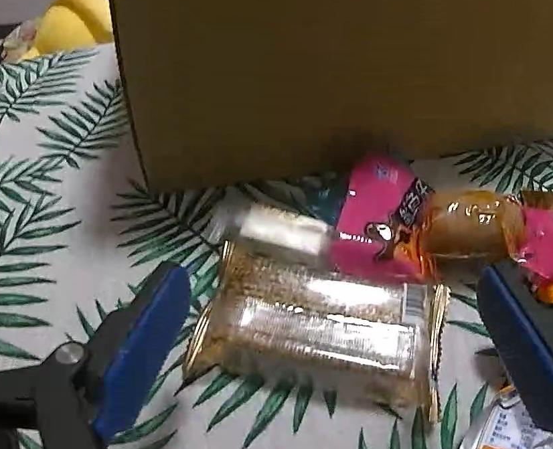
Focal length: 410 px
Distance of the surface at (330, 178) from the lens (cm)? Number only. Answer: 23.3
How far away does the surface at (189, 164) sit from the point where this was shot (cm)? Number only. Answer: 20.9
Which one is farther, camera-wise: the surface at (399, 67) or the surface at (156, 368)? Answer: surface at (399, 67)
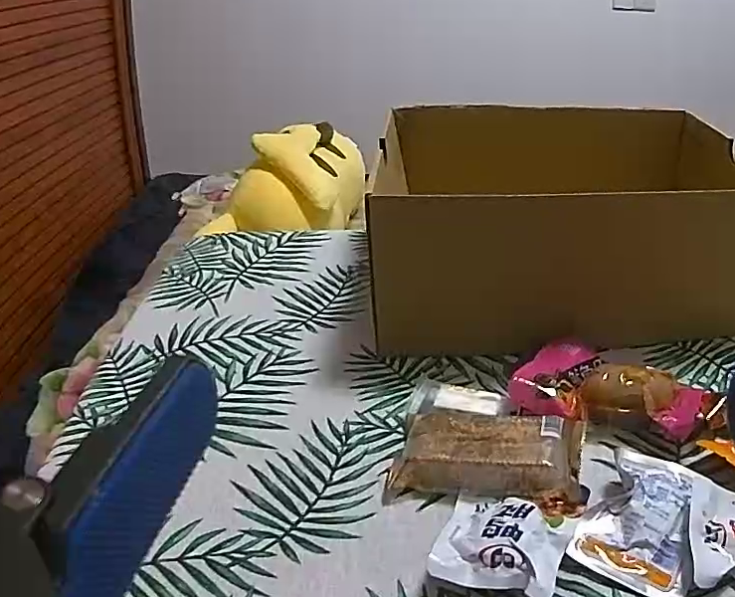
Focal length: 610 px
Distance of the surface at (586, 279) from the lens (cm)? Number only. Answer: 38.1
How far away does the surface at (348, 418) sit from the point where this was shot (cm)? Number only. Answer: 37.5
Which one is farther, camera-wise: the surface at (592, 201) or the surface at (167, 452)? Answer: surface at (592, 201)
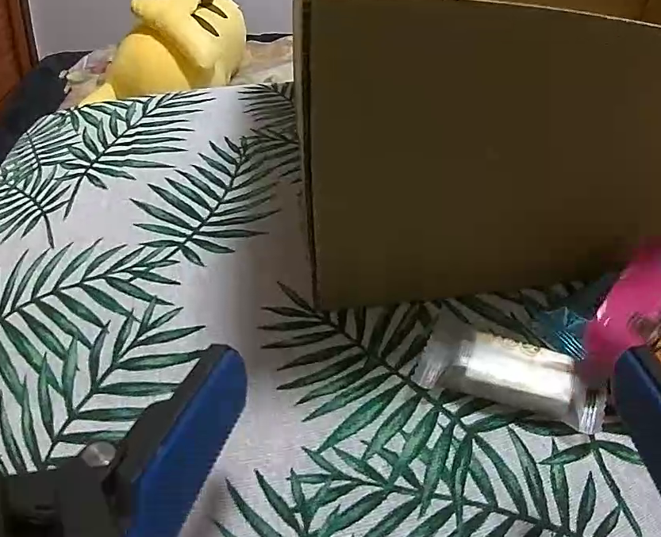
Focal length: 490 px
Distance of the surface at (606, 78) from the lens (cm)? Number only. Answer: 12.3
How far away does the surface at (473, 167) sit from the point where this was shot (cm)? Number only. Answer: 14.7
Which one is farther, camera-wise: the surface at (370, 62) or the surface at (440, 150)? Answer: surface at (440, 150)
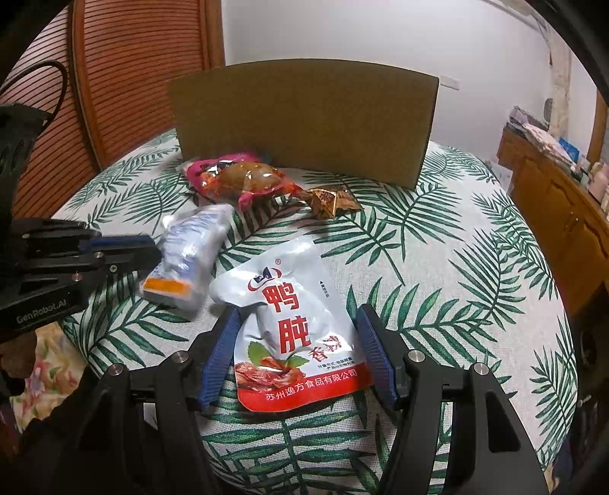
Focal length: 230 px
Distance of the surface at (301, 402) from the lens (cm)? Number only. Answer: 8.5
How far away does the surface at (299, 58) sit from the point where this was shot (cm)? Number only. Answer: 15.6
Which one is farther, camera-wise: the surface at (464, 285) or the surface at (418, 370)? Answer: surface at (464, 285)
